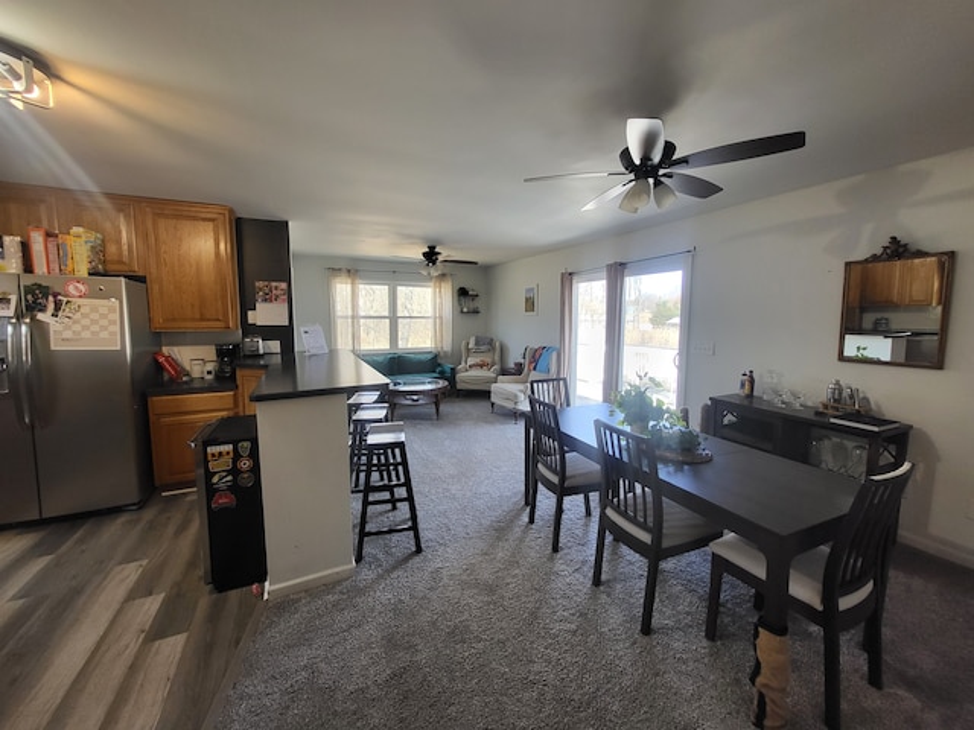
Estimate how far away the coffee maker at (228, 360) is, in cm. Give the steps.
Edges: (228, 343), (228, 378)
Actual size: about 32.5 cm
Size in the image = 378 - 343 = 35 px
Focal length: about 410 px
Depth = focal length * actual size / size in the image = 410 * 32.5 / 35 = 380.7 cm
